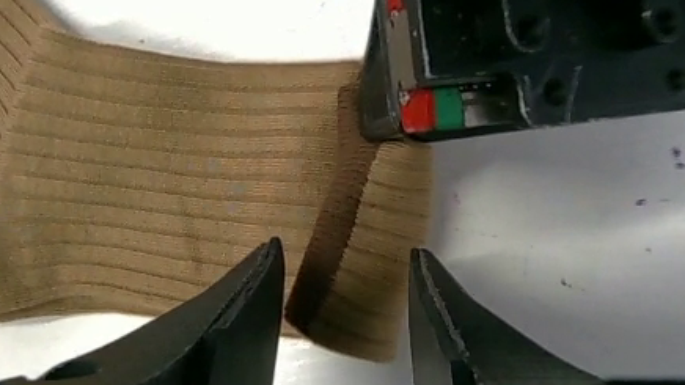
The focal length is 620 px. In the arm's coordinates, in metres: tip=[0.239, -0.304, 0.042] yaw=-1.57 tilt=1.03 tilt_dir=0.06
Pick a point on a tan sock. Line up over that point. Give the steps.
Tan sock: at (63, 173)
Going straight down, the gripper lands at: (354, 261)
Gap right in the picture ≈ -0.090 m
Gap up in the picture ≈ 0.025 m
Picture right, in the arm's axes = (cos(yaw), sin(yaw)) = (cos(-1.57), sin(-1.57)) = (0.001, -1.000)
Picture up, in the arm's axes = (-sin(yaw), cos(yaw)) = (1.000, 0.001)
Move = gap right × picture right + gap up × picture up = -0.090 × (0.001, -1.000) + 0.025 × (1.000, 0.001) = (0.025, 0.090) m
Goal = tip + move = (0.239, -0.304) + (0.025, 0.090) = (0.264, -0.214) m
Length of the move = √(0.025² + 0.090²) = 0.093 m
Already lined up (within 0.02 m)? 0.093 ≥ 0.02, so no
